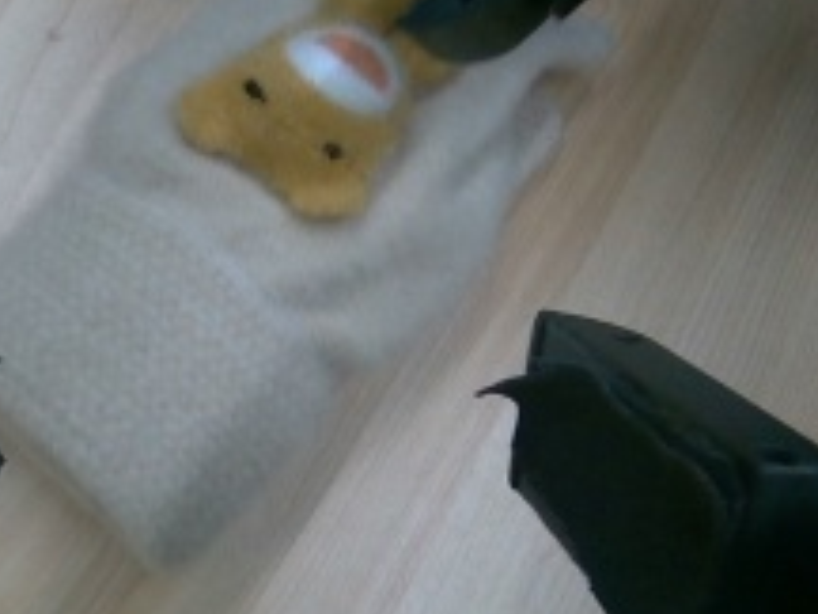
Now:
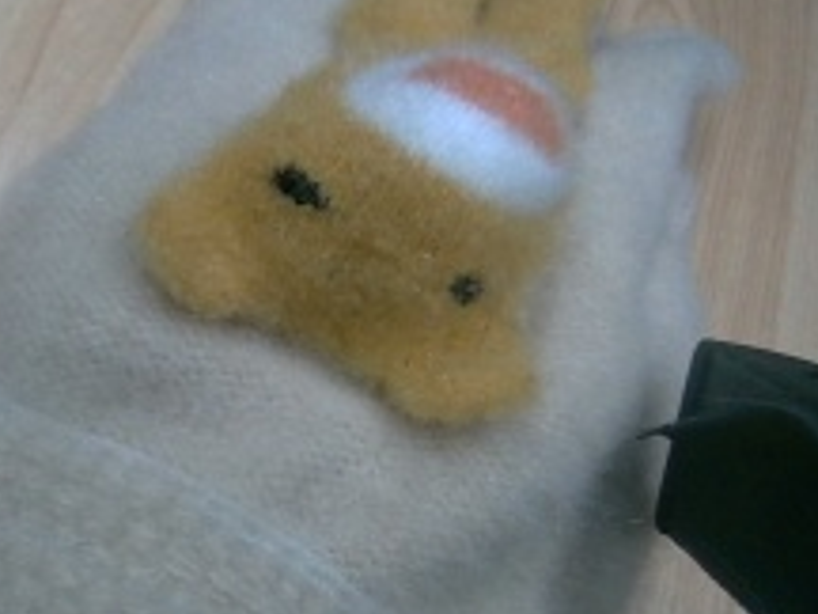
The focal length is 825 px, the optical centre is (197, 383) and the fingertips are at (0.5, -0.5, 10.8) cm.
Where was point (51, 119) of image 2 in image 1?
[145, 31]
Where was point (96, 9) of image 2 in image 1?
out of view
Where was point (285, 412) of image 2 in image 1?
[236, 201]
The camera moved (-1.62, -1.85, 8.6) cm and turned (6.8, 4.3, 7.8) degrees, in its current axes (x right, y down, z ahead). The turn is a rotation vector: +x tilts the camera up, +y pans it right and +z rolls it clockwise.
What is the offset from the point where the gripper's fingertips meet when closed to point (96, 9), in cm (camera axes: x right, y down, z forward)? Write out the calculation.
Same point in image 1: out of view, so can't triangulate
Estimated depth ≈ 15.9 cm
Right of the camera = (x - centre x) × depth / focal length = (96 - 197) × 15.9 / 825 = -1.9 cm
Down from the camera = (y - centre y) × depth / focal length = (9 - 383) × 15.9 / 825 = -7.2 cm
Offset = (right, down, depth) - fingertips = (-1.9, -7.2, 15.9) - (0.5, -0.5, 10.8) = (-2.4, -6.7, 5.1) cm
If I closed now, would that point be between the fingertips? no
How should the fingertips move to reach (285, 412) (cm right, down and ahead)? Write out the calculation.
Same point in image 1: (236, 201)
Lens distortion: small
Without the rotation = (236, 201) rotated by (-6.8, -4.3, -7.8) degrees = (156, 302)
Parallax in x = 156 - 285 = -129 px
Pixels from centre = 156 - 197 = -41 px
Depth = (focal length × move right - pixels from centre × move ahead) / parallax = (825 × (-1.62) - (-41) × 8.6) / (-129) = (-1336.5 - (-352.6)) / (-129) = -983.9 / (-129) = 7.6 cm
Right of the camera = (x - centre x) × depth / focal length = (285 - 197) × 7.6 / 825 = 0.8 cm
Down from the camera = (y - centre y) × depth / focal length = (412 - 383) × 7.6 / 825 = 0.3 cm
Offset = (right, down, depth) - fingertips = (0.8, 0.3, 7.6) - (0.5, -0.5, 10.8) = (0.3, 0.8, -3.2) cm
If I closed now, would that point be between the fingertips? maybe
